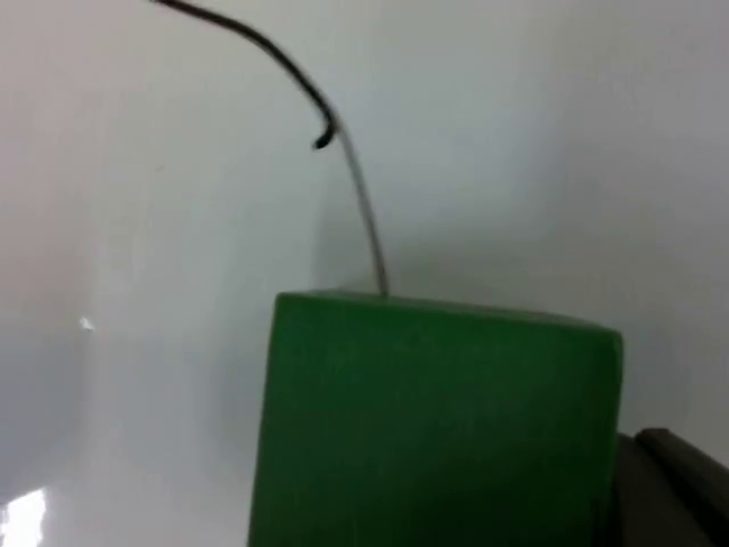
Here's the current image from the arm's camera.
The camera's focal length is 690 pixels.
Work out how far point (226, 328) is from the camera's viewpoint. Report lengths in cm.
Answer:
~15.6 cm
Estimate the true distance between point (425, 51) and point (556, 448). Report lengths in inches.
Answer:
~3.7 in
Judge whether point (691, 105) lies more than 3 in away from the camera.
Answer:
yes
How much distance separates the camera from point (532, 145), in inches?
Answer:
~5.8 in
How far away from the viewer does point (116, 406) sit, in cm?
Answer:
~16.0 cm
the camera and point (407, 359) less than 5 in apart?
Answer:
yes
